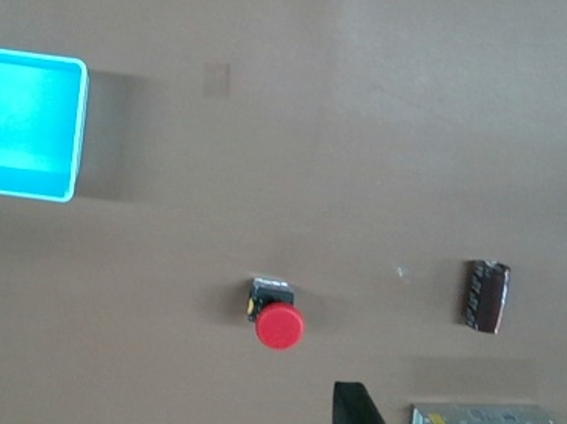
Query: If I wanted my jaws lined up with the red cap at (280,324), how far would I slide sideways? Roughly is fine. Reply in plain English.
Result: Looks like 8 centimeters right.
Query: From the tips of the fingers, how far forward along the approach axis is the red cap at (280,324)? Roughly is fine. Reply in plain English.
Result: 30 centimeters.
